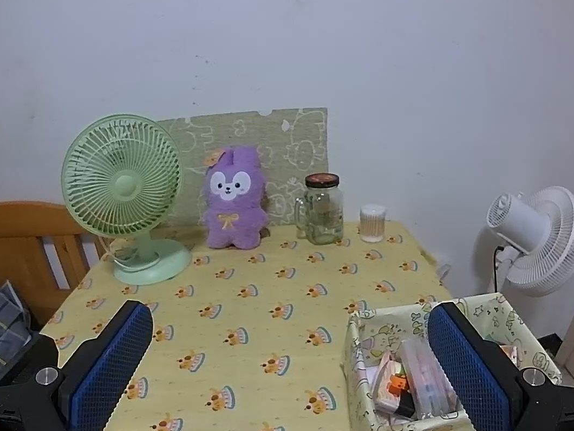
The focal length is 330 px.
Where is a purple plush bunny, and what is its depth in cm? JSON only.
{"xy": [236, 218], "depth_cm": 69.6}
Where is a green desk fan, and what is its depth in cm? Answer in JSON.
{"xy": [122, 167], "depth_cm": 48.7}
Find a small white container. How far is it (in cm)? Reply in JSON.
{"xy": [371, 227], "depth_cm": 70.7}
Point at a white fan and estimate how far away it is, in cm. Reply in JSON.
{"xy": [546, 227], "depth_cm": 62.8}
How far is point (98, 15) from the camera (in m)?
0.621
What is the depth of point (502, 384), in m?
0.063
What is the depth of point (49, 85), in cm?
67.1
